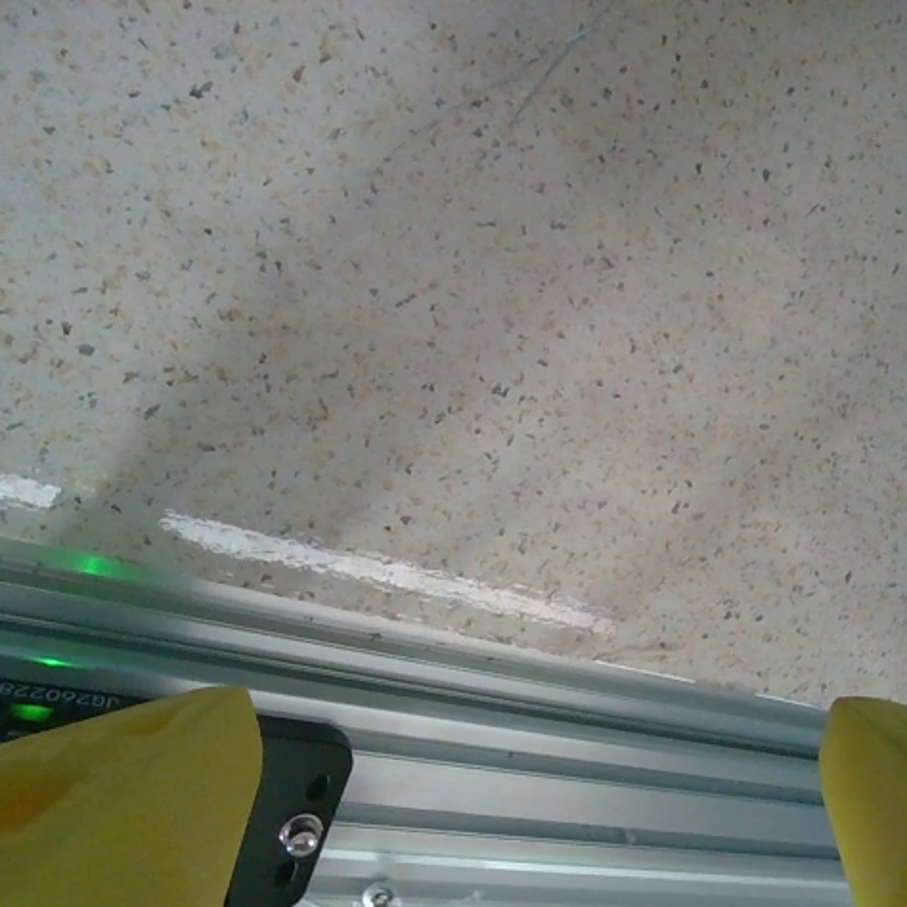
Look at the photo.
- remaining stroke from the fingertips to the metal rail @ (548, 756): 0.144 meters
